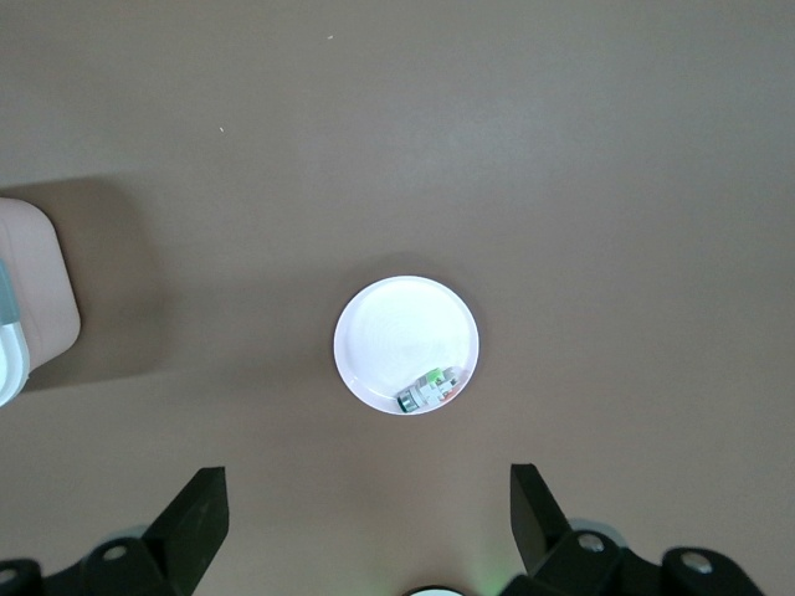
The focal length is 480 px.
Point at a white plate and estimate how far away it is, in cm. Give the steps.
Location: (398, 330)
Edge pixels: (333, 345), (478, 345)
Size in the image = 478 − 333 = 145 px
Real size ≈ 18.6 cm
Distance = focal length × real size / size in the image = 480 × 18.6 / 145 = 61.6 cm
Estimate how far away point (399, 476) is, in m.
0.669
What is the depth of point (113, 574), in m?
0.096
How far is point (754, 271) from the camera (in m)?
0.614
